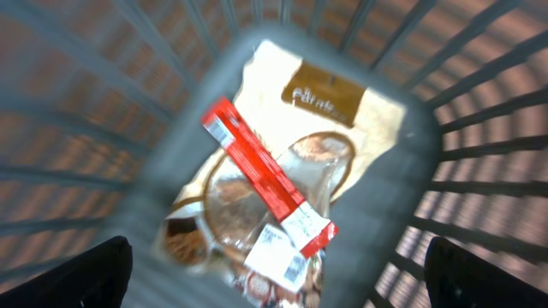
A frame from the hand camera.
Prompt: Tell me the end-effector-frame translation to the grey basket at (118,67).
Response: Left 9.4 cm, up 4.6 cm and forward 10.2 cm

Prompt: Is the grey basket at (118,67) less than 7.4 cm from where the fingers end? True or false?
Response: False

